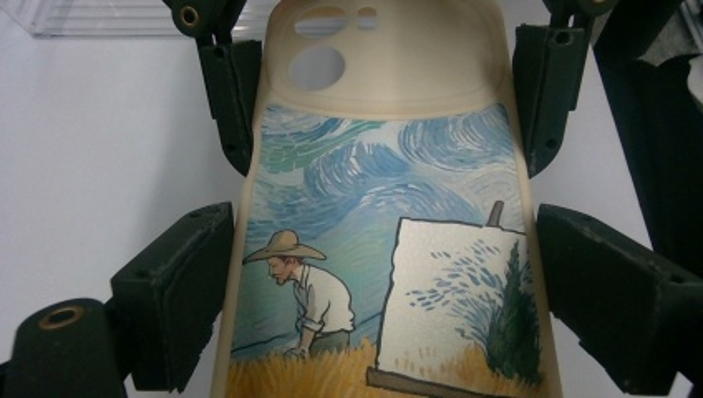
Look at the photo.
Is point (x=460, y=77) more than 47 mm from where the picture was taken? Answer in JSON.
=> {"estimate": true}
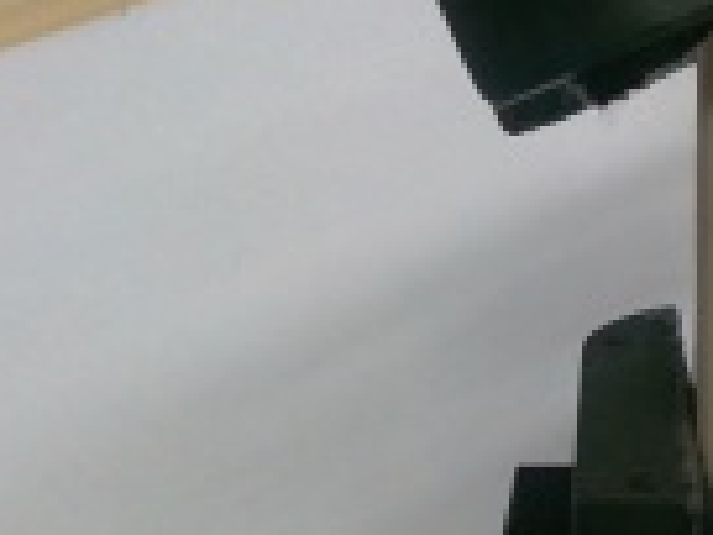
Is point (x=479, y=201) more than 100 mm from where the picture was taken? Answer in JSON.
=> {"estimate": true}
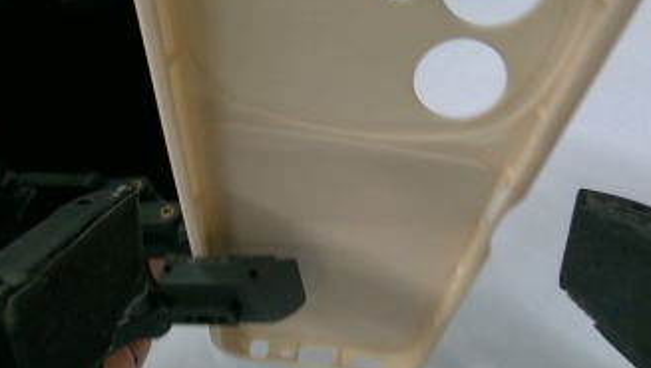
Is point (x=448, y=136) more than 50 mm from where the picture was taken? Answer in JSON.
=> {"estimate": true}
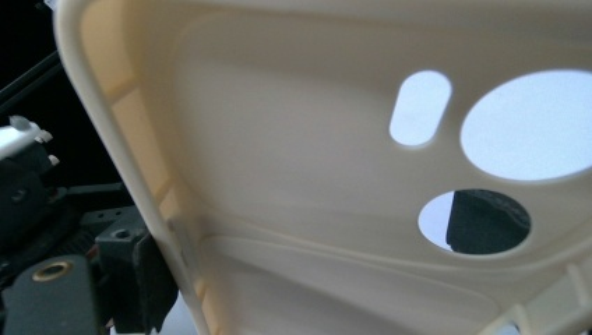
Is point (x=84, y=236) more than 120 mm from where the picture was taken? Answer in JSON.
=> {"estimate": true}
